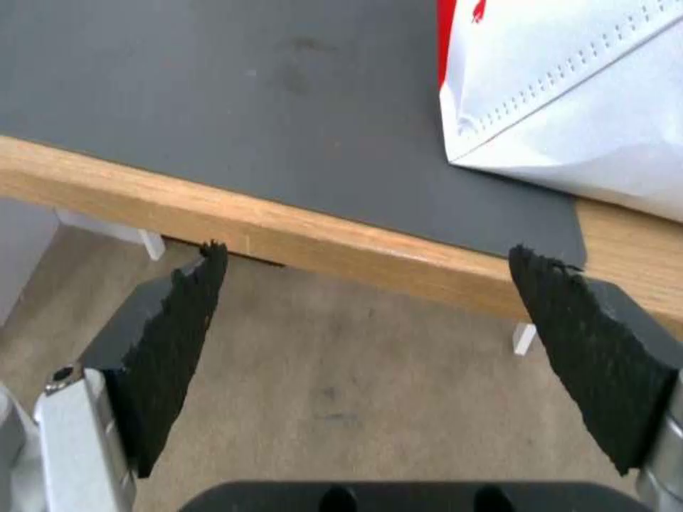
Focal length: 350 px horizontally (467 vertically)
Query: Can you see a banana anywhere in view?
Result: No, there's no banana.
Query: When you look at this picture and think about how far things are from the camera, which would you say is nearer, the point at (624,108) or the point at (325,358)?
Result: The point at (624,108)
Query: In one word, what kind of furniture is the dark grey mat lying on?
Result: Table
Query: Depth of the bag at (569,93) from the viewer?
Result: 19.6 cm
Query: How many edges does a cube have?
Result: Twelve edges
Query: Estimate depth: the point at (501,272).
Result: 19.5 cm
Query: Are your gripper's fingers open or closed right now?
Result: The gripper is open, with its two fingers spread wide apart.
